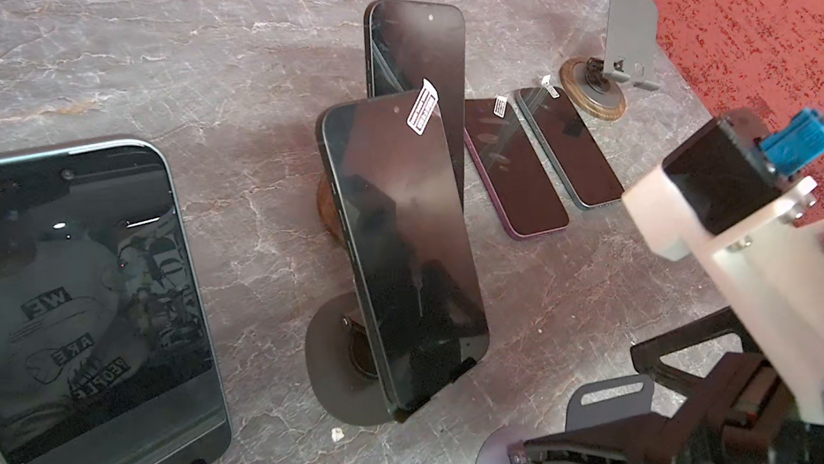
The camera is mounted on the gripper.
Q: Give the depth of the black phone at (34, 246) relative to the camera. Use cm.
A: Roughly 14.6cm
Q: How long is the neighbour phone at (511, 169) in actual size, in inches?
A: Roughly 5.7in
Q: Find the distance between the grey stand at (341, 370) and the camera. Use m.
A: Roughly 0.287m
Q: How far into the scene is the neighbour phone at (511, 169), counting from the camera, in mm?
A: Roughly 436mm
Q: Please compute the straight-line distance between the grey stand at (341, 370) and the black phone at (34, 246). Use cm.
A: Roughly 17.2cm
